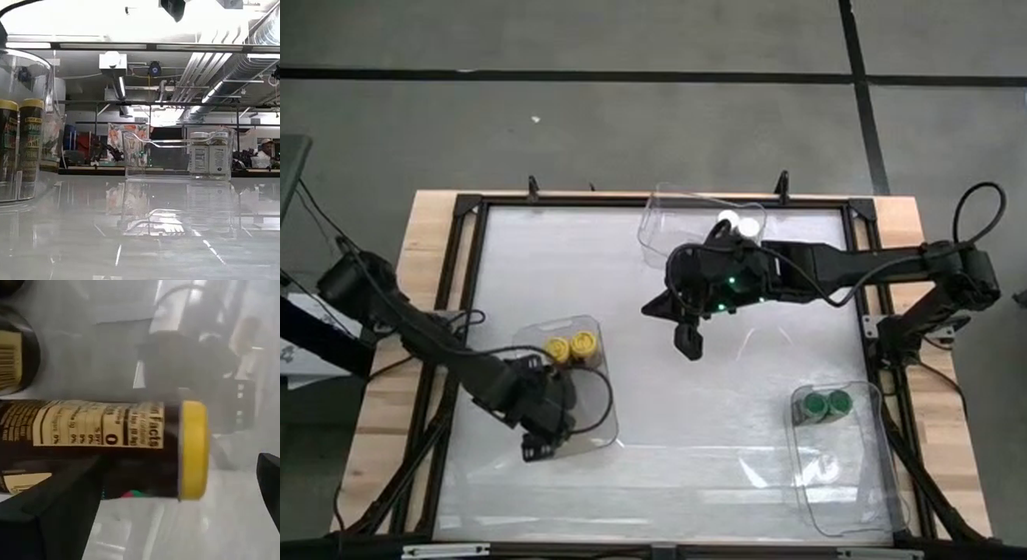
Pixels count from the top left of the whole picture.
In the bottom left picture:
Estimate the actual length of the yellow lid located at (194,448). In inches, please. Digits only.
1.8
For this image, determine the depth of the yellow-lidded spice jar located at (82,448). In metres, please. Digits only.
0.110
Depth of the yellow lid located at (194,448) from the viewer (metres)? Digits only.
0.108
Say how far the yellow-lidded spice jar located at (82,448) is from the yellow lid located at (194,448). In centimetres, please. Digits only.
4.9
